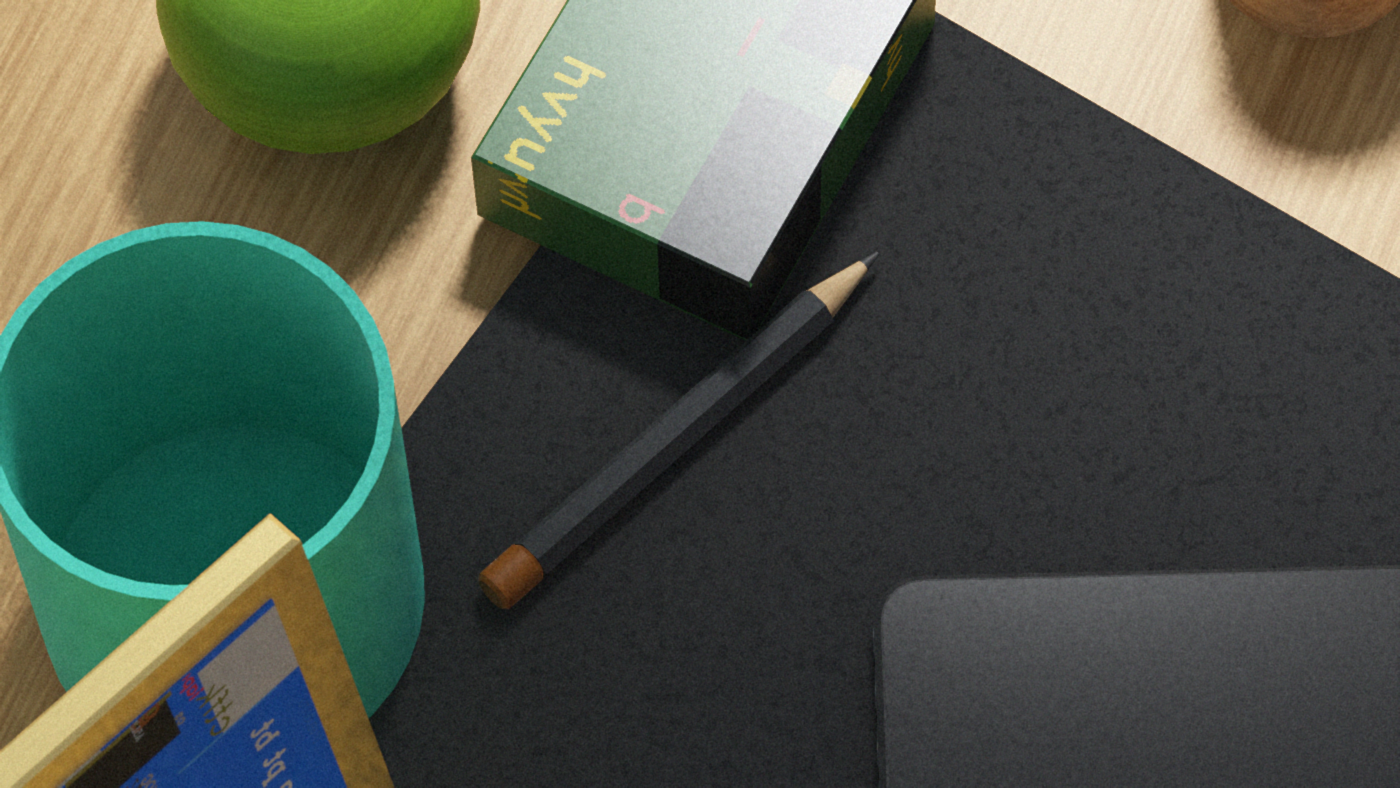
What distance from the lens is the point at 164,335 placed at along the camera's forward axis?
1.064 metres

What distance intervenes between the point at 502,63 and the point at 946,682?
18.2 cm

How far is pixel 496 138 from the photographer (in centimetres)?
110.9

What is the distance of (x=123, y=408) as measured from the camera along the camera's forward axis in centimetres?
108.4

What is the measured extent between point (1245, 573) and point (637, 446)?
0.132m

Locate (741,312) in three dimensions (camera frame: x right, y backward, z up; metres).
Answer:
(0.009, -1.108, 0.018)

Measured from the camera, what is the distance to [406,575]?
1060 millimetres

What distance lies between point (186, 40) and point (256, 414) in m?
0.082

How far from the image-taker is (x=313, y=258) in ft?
3.356

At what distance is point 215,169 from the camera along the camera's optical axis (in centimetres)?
114.3

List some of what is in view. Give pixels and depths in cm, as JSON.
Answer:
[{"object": "pencil", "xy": [667, 438], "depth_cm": 110.1}]

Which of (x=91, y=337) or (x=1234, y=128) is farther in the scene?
(x=1234, y=128)

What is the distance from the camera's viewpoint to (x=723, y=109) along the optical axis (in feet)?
3.647

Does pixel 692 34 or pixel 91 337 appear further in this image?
pixel 692 34

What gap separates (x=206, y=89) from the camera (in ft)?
3.638

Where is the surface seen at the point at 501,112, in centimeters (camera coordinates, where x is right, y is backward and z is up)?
(-4.3, -111.2, 6.1)

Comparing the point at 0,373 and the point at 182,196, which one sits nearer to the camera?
the point at 0,373

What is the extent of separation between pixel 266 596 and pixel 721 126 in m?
0.262
